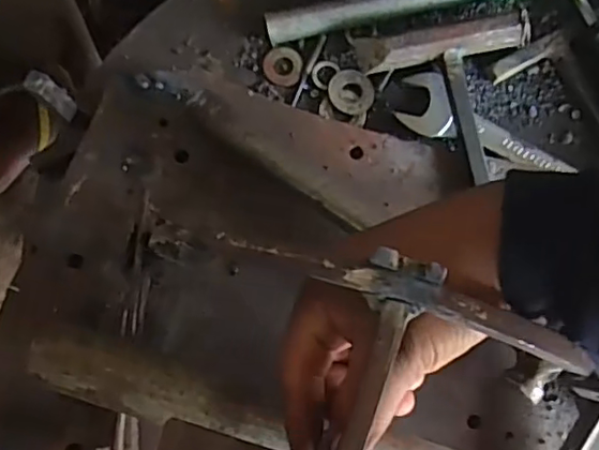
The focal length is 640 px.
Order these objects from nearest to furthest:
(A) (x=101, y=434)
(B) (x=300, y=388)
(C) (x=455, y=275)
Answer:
1. (C) (x=455, y=275)
2. (B) (x=300, y=388)
3. (A) (x=101, y=434)

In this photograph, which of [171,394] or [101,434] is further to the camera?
[101,434]

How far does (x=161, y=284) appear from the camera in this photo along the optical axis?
0.346m

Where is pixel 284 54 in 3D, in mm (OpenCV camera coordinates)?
(-8, -101, 396)

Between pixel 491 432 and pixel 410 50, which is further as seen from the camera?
pixel 410 50

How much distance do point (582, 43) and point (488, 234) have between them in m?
0.209

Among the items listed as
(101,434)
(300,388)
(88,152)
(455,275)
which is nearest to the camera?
(455,275)

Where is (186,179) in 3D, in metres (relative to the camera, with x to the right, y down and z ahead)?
(-0.060, -0.024, 0.362)

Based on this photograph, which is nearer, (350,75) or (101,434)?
(101,434)

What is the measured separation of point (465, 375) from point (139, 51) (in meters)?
0.264

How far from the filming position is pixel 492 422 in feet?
1.092

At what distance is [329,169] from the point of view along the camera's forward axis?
0.361m

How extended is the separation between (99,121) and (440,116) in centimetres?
19.2

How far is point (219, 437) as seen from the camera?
24.0 cm

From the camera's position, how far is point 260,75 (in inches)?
15.51

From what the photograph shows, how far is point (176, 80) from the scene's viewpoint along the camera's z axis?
37.3 centimetres

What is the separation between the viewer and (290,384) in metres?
0.264

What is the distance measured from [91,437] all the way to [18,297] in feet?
0.269

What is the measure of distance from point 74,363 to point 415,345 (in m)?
0.155

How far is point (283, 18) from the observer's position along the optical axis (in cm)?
38.2

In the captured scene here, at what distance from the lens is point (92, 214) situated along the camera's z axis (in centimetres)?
35.8

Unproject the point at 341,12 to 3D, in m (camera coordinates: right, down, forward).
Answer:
(0.025, -0.122, 0.381)

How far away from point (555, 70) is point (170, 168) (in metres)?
0.237
